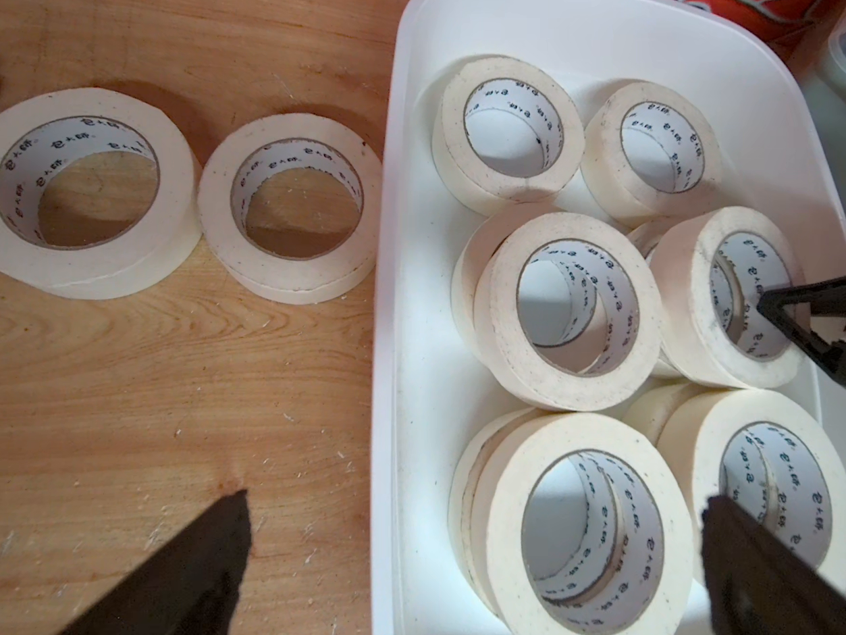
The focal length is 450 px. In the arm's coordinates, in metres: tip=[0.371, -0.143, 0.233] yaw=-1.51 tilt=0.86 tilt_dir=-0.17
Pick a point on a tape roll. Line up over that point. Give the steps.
Tape roll: at (59, 127)
Going straight down, the gripper lands at: (398, 478)
Gap right in the picture ≈ -0.204 m
Gap up in the picture ≈ 0.181 m
Picture right, in the arm's axes = (cos(yaw), sin(yaw)) = (cos(-1.51), sin(-1.51)) = (0.061, -0.998)
Picture up, in the arm's axes = (-sin(yaw), cos(yaw)) = (0.998, 0.061)
Move = gap right × picture right + gap up × picture up = -0.204 × (0.061, -0.998) + 0.181 × (0.998, 0.061) = (0.168, 0.215) m
New position = tip + move = (0.371, -0.143) + (0.168, 0.215) = (0.539, 0.072) m
Distance to move = √(0.168² + 0.215²) = 0.273 m
Already lined up (within 0.02 m)? 0.273 ≥ 0.02, so no
